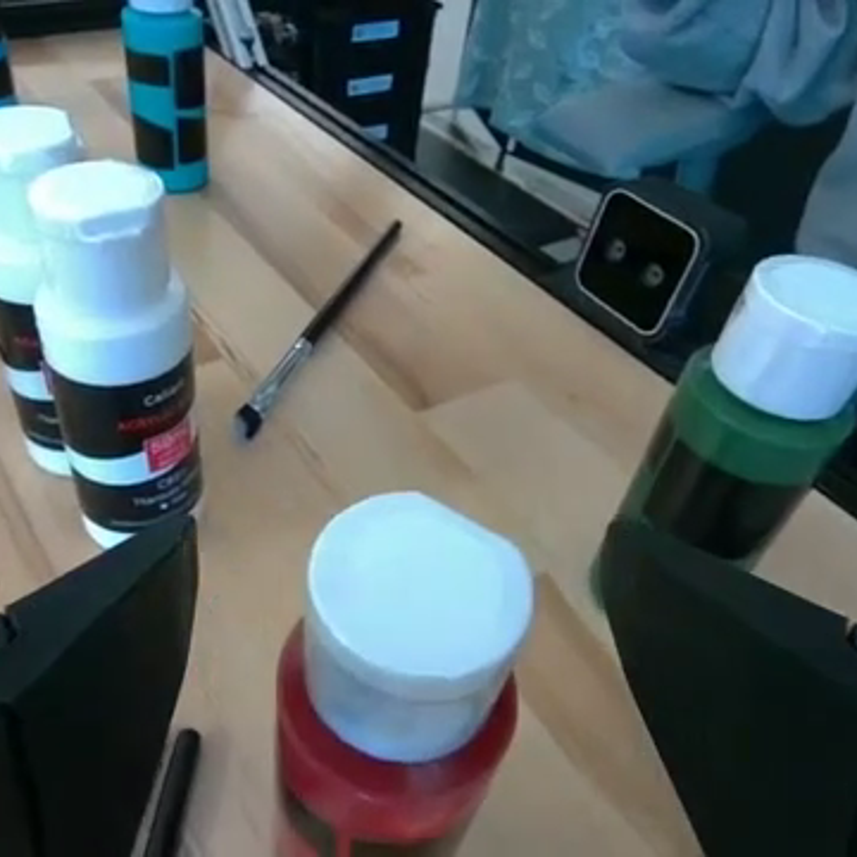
Q: remaining gripper advance to the green bottle near x=755, y=424?
A: 4.7 centimetres.
Q: How far would the fingers have to move in a straight line to touch the small red paint bottle near x=396, y=686?
A: 2.8 centimetres.
Q: In the wrist camera image, what side-to-side and up-down translation aligns the tool tip with the white cap near x=803, y=341?
A: 7.5 centimetres to the right, then 2.4 centimetres up.
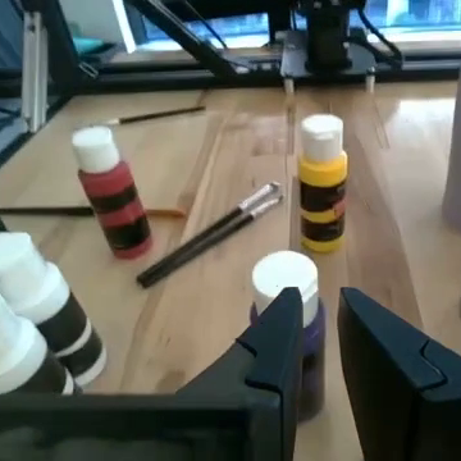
Q: remaining gripper advance to the yellow-labelled bottle near x=322, y=161?
A: 16.8 centimetres.
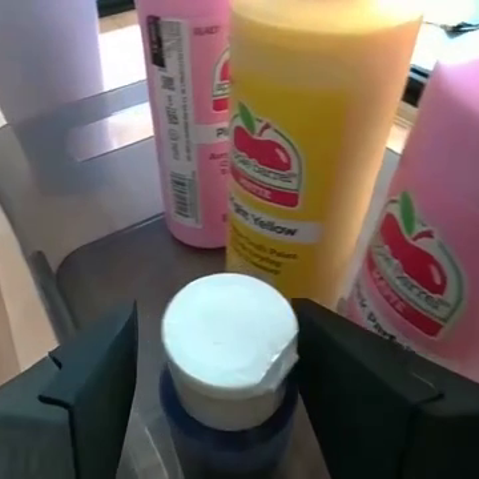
Q: remaining gripper advance to the yellow bottle near x=319, y=51?
A: 1.0 centimetres.
